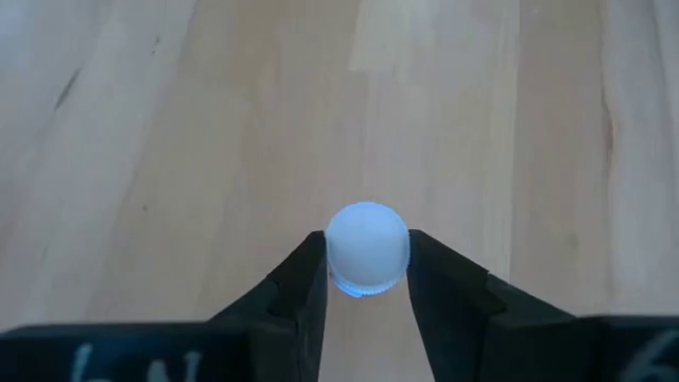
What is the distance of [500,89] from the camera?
0.185 metres

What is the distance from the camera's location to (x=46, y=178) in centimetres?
16.8

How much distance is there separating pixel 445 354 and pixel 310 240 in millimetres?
44

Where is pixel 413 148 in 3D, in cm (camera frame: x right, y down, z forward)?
(3.8, -2.0, 17.5)

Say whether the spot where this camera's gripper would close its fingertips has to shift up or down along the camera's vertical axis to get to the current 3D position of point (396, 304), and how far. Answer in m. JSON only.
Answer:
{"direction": "down", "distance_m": 0.034}

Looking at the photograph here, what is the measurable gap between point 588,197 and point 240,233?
0.565 ft

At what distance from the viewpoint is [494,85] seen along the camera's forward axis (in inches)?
7.30

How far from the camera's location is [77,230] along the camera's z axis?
0.161 metres

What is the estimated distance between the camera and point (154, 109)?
0.589 ft

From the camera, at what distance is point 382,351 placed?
0.148m

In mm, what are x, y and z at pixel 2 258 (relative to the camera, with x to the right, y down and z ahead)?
(-156, 33, 157)

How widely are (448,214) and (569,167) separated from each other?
6.9 centimetres

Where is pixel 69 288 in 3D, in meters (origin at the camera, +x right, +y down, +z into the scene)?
(-0.123, 0.046, 0.154)

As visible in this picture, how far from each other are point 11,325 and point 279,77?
0.554 feet

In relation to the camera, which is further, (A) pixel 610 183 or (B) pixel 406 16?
(B) pixel 406 16

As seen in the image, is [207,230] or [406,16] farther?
[406,16]

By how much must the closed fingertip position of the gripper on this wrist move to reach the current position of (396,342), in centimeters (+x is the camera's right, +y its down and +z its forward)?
(1.5, 4.9, 4.0)

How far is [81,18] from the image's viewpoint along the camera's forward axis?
195 millimetres

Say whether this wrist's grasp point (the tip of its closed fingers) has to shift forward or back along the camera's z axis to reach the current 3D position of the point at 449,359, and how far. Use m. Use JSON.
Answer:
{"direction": "back", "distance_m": 0.032}

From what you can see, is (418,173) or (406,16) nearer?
(418,173)

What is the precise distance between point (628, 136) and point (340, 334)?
18.0cm

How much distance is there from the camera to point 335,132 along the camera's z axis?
177 mm

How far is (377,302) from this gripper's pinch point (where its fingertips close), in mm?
57

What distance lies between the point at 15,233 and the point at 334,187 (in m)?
0.154

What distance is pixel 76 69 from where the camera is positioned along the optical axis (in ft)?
0.609
